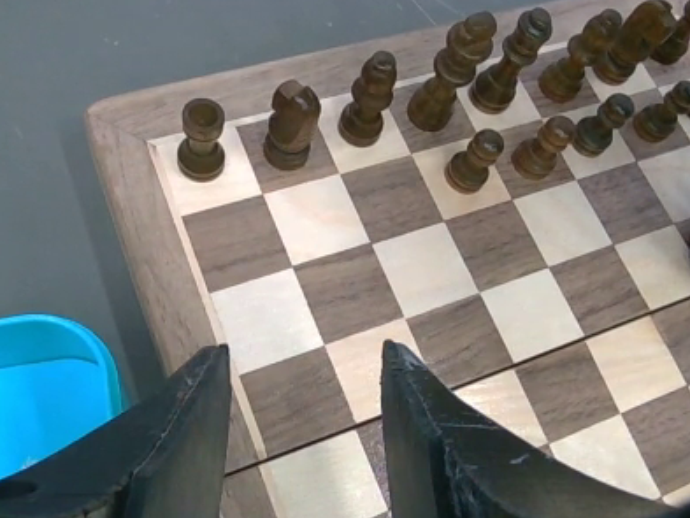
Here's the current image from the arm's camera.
Q: Tell me the distance from the camera to the spot at (675, 487). Report lengths in centimeters.
A: 24.0
Q: Depth reading at the spot at (118, 406), in centimeters?
A: 18.4
Q: camera distance: the spot at (257, 504) less than the spot at (234, 195)?
A: Yes
Q: How far do you reckon the spot at (118, 406) is from the spot at (309, 366), in centimeters?
A: 6.7
Q: Next, the distance between the spot at (675, 487) and the spot at (575, 62). Report lengths in centimeters.
A: 16.3
